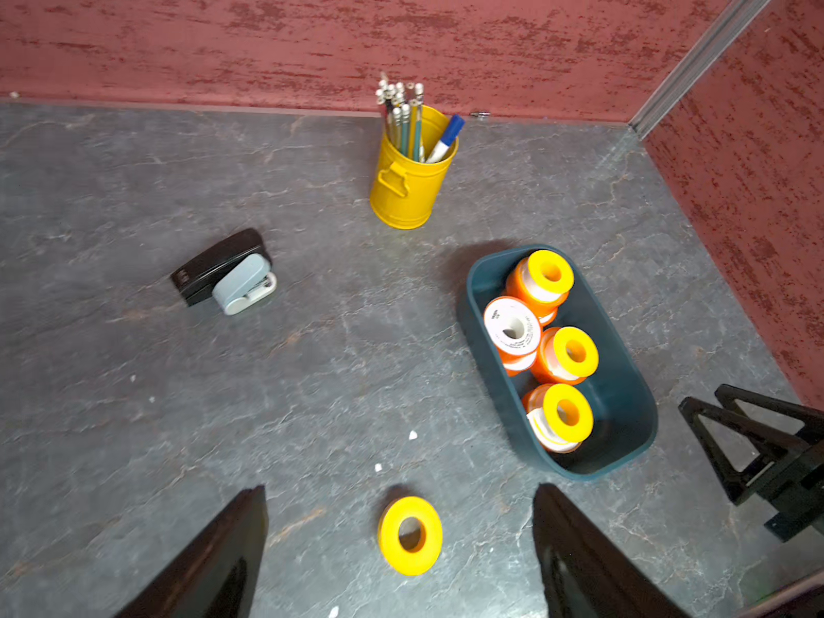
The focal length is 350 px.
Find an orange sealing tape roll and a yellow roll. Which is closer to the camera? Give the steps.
Orange sealing tape roll: at (567, 361), depth ≈ 40.0 cm
Yellow roll: at (416, 561), depth ≈ 31.0 cm
Comparison: 31.0 < 40.0
Answer: yellow roll
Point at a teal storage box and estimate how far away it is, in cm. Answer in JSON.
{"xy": [615, 391], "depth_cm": 42.0}
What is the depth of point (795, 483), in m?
0.254
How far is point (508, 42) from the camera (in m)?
0.556
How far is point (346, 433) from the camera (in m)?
0.365
